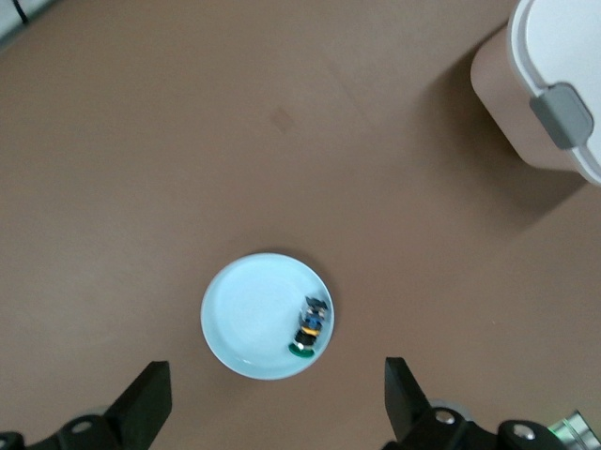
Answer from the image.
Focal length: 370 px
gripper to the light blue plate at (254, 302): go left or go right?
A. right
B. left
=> B
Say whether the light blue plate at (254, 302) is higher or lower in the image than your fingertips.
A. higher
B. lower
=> A
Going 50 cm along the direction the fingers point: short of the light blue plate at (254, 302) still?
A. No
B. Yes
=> A
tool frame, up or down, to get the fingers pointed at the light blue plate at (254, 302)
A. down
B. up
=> A
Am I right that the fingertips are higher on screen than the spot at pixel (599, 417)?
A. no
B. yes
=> B
